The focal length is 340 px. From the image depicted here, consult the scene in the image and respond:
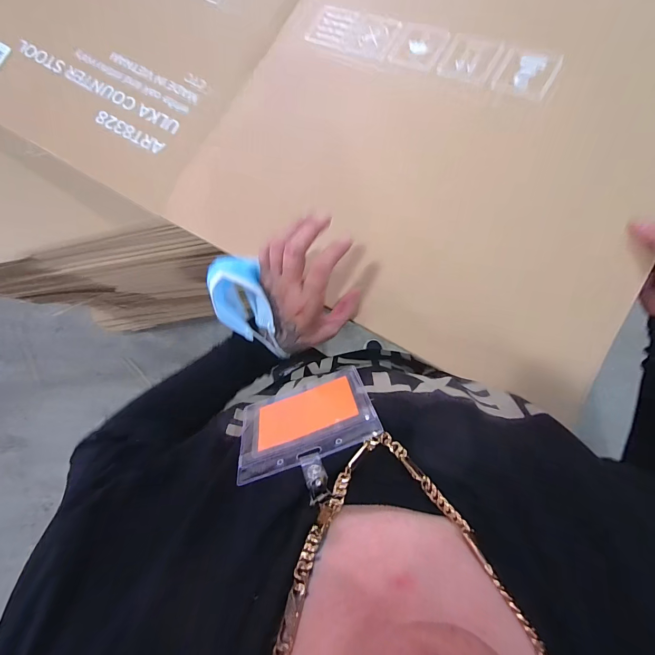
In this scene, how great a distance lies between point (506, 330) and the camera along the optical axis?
0.416 metres

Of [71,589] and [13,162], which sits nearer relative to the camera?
[71,589]

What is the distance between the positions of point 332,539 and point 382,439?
72mm

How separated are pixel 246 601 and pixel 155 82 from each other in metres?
0.678

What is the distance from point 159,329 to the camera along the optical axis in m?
1.460

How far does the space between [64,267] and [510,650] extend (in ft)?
3.077

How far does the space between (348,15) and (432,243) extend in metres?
0.369

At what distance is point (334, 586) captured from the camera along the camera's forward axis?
0.172 metres

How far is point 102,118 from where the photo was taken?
53.2 centimetres

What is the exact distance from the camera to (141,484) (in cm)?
22.9

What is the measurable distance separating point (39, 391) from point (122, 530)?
6.223ft

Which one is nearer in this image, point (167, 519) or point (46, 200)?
point (167, 519)

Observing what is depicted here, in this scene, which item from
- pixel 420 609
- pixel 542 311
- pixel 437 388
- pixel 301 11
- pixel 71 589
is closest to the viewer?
pixel 420 609

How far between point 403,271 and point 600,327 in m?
0.237

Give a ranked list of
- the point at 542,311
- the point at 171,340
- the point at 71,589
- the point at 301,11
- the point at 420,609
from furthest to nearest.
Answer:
the point at 171,340, the point at 301,11, the point at 542,311, the point at 71,589, the point at 420,609

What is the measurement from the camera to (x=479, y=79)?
0.432 metres

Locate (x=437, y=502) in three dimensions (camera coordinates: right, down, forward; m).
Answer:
(0.065, 0.103, 0.198)

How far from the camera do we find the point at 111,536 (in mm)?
200

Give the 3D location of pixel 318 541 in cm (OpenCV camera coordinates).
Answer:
(-0.5, 11.9, 18.8)

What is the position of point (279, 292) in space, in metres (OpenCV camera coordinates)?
(-0.048, -0.035, 0.337)

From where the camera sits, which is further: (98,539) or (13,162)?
(13,162)

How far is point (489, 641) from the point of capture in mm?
150

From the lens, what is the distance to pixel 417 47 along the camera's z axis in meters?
0.461
